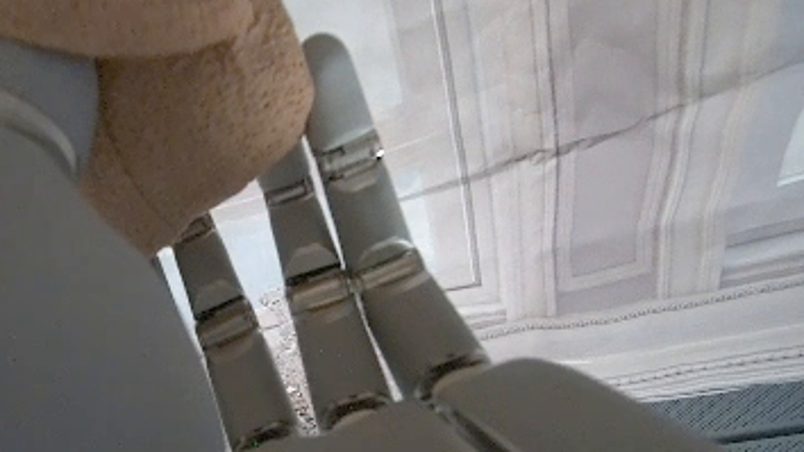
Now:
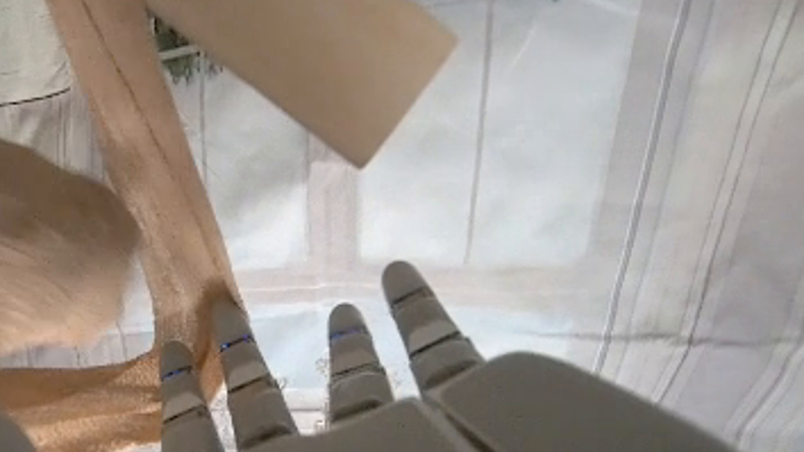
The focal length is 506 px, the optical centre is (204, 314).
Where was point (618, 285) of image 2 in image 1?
[454, 117]
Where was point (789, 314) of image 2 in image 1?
[657, 79]
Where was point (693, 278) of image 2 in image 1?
[535, 78]
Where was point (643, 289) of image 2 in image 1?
[484, 112]
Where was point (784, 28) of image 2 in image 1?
out of view
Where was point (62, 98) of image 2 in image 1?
out of view
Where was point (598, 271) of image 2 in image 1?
[426, 110]
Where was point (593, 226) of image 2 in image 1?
[400, 61]
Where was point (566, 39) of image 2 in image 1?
out of view
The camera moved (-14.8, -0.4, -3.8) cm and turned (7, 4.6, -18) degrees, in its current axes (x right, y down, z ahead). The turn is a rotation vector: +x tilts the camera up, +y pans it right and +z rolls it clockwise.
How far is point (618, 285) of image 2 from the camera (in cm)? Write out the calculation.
Same point in image 1: (454, 117)
Lens distortion: small, but non-square pixels can throw off triangulation
Depth by eye ≈ 35.5 cm
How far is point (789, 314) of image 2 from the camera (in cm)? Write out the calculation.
Same point in image 1: (657, 79)
Lens distortion: small, but non-square pixels can throw off triangulation
Depth by eye ≈ 33.4 cm
